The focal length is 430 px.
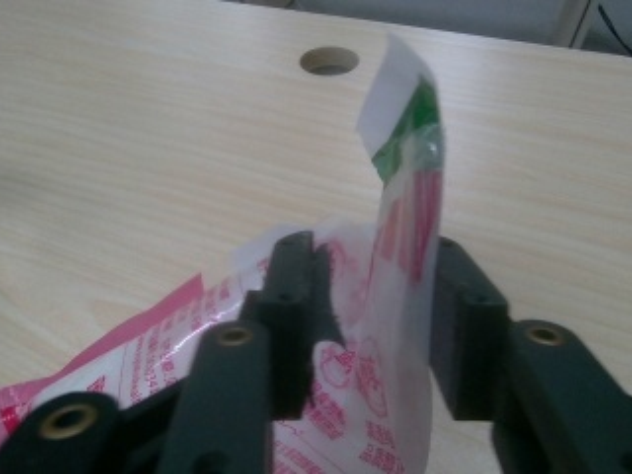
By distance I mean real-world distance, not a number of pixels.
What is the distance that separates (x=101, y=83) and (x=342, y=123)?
20.7cm

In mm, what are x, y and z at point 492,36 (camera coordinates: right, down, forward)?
(709, -803, 1697)

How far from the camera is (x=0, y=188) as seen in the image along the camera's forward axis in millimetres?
276

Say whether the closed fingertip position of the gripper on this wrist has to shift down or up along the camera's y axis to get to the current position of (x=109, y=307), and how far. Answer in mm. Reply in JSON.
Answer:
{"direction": "down", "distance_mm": 28}

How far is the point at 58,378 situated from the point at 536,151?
286 mm

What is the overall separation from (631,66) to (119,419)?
0.427m

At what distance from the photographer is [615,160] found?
10.43 inches

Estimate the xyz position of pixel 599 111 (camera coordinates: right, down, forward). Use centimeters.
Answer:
(20.2, -8.9, 30.0)

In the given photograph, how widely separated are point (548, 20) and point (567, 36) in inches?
19.29

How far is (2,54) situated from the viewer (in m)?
0.396

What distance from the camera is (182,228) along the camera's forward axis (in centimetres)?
24.5

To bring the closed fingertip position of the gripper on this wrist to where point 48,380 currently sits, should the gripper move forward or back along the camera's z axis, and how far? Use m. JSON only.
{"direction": "forward", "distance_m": 0.050}

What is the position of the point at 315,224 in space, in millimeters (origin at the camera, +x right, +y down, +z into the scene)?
(0, -7, 243)

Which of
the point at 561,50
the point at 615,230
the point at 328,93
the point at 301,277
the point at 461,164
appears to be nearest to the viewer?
the point at 301,277

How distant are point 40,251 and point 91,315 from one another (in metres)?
0.060

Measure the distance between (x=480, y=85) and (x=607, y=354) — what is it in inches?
8.69

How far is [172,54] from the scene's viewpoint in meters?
0.384

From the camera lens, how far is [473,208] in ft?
0.801

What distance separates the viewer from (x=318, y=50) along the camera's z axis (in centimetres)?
37.5

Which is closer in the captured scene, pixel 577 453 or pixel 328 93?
pixel 577 453

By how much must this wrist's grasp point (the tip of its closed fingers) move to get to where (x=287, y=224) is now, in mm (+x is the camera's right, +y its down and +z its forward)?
(-27, -14, 132)

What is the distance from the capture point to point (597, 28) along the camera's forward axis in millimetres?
1515

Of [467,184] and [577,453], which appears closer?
[577,453]

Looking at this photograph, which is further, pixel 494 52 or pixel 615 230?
pixel 494 52

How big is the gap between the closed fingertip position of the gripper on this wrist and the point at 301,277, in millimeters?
31

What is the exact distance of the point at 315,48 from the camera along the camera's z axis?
1.238 ft

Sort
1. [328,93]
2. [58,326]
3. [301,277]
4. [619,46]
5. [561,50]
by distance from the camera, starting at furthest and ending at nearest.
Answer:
[619,46] > [561,50] > [328,93] > [58,326] > [301,277]
